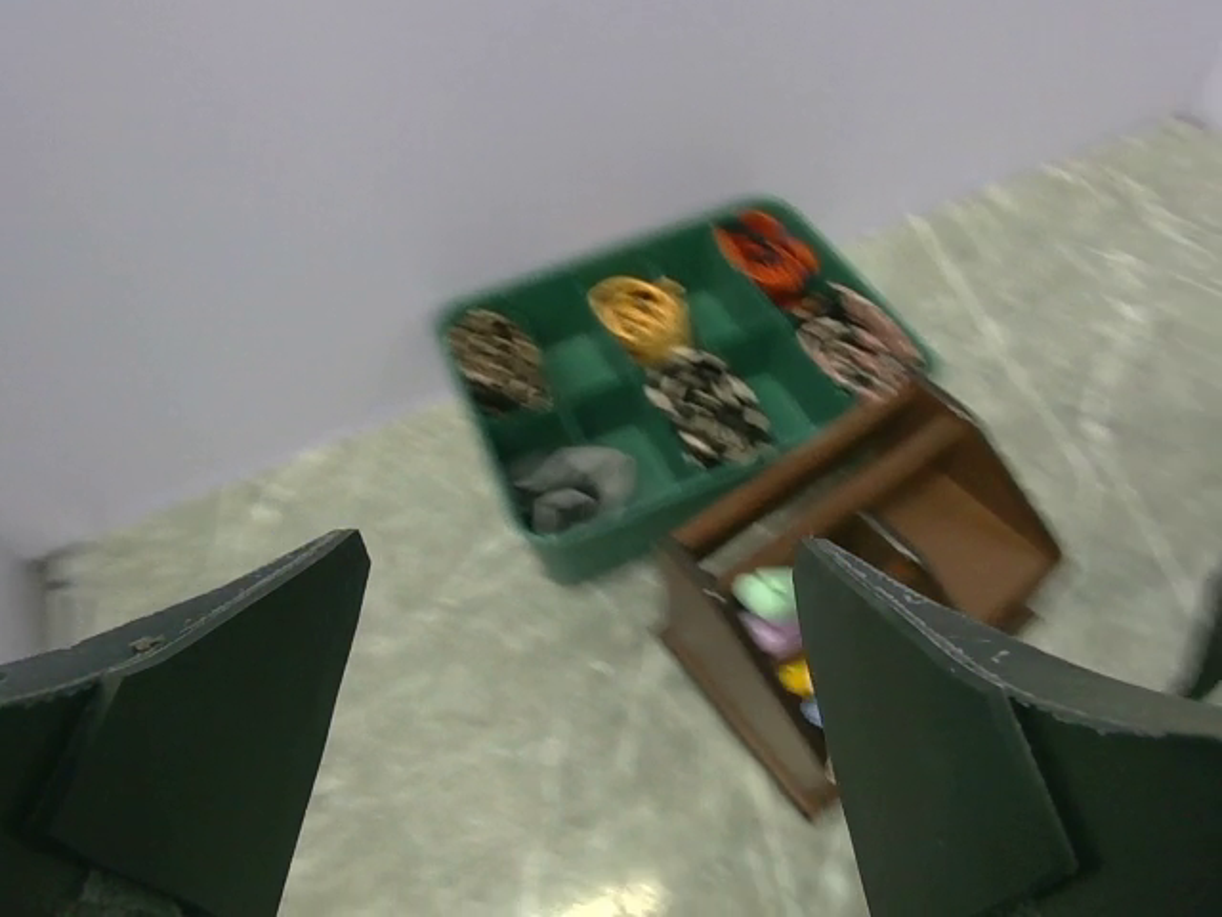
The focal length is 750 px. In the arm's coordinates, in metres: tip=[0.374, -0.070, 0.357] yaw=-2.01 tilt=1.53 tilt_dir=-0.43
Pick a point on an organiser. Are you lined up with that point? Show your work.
Organiser: at (812, 402)
Going straight down, the gripper lands at: (657, 859)
Gap right in the picture ≈ 0.124 m
Gap up in the picture ≈ 0.301 m
Picture right, in the arm's axes = (cos(yaw), sin(yaw)) = (cos(-2.01), sin(-2.01)) = (-0.425, -0.905)
Picture up, in the arm's axes = (-sin(yaw), cos(yaw)) = (0.905, -0.425)
Move = gap right × picture right + gap up × picture up = 0.124 × (-0.425, -0.905) + 0.301 × (0.905, -0.425) = (0.220, -0.240) m
Target = tip + move = (0.374, -0.070) + (0.220, -0.240) = (0.594, -0.310) m
Distance to move = √(0.220² + (-0.240)²) = 0.326 m
Lined up (within 0.02 m)? 0.326 ≥ 0.02, so no
